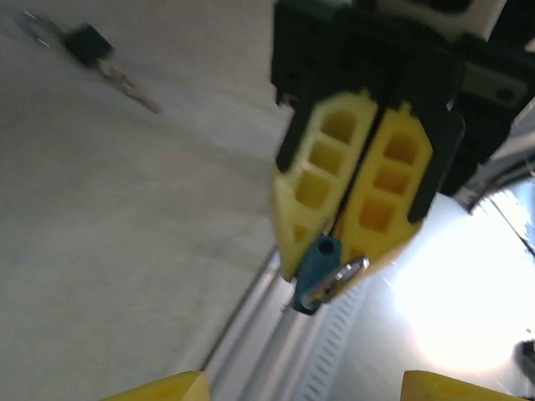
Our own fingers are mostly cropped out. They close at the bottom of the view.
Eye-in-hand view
Q1. How far is the black-headed key at pixel (90, 45) in front of your fingers, counting only the direction they point?
A1. 32.9 cm or so.

Q2. From fingertips to the padlock at pixel (315, 270), what's the distance?
A2. Estimated at 3.8 cm.

Q3. Tell me whether the black-headed key at pixel (90, 45) sits left of the fingers. (yes/no)
A3. Yes

